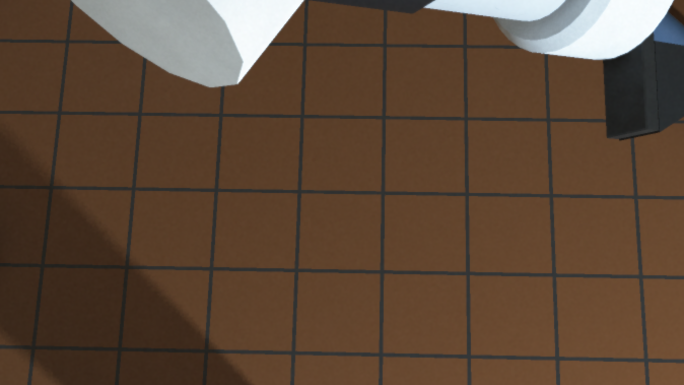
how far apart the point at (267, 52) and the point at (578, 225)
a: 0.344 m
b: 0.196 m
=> b
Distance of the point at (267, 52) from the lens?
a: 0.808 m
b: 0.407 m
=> a
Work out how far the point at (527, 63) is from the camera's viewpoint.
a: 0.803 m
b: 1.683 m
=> a
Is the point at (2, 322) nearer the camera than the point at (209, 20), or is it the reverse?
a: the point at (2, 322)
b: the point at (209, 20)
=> b
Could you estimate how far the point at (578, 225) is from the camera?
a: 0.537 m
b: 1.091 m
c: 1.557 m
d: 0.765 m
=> d
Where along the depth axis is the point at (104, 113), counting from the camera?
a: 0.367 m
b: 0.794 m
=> b
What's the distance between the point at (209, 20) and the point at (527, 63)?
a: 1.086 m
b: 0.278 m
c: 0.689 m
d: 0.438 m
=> d
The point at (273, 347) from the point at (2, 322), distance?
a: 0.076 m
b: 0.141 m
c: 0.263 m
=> b
